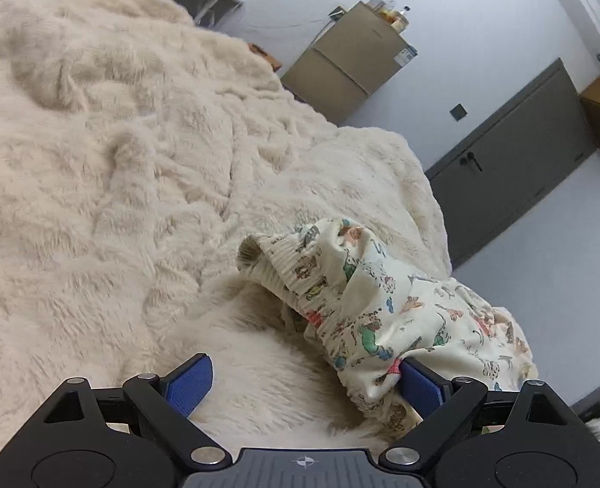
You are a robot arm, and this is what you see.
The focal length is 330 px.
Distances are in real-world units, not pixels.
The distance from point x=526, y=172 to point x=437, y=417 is 2.219 meters.
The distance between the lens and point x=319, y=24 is 1.465 meters.
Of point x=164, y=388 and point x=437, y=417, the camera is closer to point x=437, y=417.
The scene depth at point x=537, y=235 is 1.656 meters.
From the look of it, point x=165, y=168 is 0.339 meters from the camera.
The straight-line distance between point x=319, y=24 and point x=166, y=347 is 1.790 meters.
